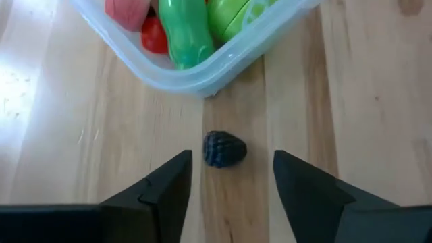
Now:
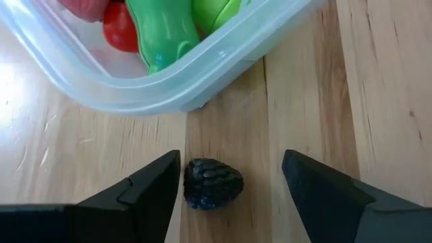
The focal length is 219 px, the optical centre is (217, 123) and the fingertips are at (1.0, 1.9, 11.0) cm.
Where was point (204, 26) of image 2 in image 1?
[217, 33]
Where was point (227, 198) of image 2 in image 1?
[234, 160]
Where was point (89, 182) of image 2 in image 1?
[131, 154]
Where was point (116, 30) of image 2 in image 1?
[151, 38]
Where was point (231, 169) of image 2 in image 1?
[237, 138]
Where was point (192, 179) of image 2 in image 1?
[208, 145]
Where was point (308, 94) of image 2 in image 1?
[297, 84]
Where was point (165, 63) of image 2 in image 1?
[189, 62]
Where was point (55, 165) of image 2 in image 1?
[104, 140]
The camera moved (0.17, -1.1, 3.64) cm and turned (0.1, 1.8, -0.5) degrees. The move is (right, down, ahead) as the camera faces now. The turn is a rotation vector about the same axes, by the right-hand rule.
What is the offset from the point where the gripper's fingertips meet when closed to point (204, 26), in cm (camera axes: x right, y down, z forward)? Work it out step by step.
In image 1: (217, 33)
Lens distortion: small
Corrected for the turn = (217, 33) rotated by (-0.1, -1.8, 0.5) degrees = (211, 33)
Parallax in x = 211 - 204 = 7 px, too small to triangulate
Estimated depth: about 10.0 cm
Right of the camera = (x - centre x) * depth / focal length = (204 - 217) * 10.0 / 219 = -0.6 cm
Down from the camera = (y - centre y) * depth / focal length = (26 - 123) * 10.0 / 219 = -4.4 cm
Offset = (right, down, depth) - fingertips = (-0.6, -4.4, 10.0) - (1.0, 1.9, 11.0) = (-1.6, -6.3, -1.0) cm
Is that point where the fingertips would close? no
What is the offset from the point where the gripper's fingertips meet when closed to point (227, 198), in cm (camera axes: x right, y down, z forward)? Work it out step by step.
In image 1: (234, 160)
Lens distortion: small
Corrected for the turn = (234, 160) rotated by (-0.1, -1.8, 0.5) degrees = (227, 160)
Parallax in y = 160 - 198 = -38 px
Pixels from centre = 160 - 123 = 37 px
Depth = (focal length * move down - pixels from centre * move ahead) / parallax = (219 * (-1.1) - 37 * 3.64) / (-38) = (-240.9 - 134.68) / (-38) = -375.58 / (-38) = 9.9 cm
Right of the camera = (x - centre x) * depth / focal length = (227 - 217) * 9.9 / 219 = 0.5 cm
Down from the camera = (y - centre y) * depth / focal length = (198 - 123) * 9.9 / 219 = 3.4 cm
Offset = (right, down, depth) - fingertips = (0.5, 3.4, 9.9) - (1.0, 1.9, 11.0) = (-0.5, 1.5, -1.1) cm
Is that point where the fingertips would close? maybe
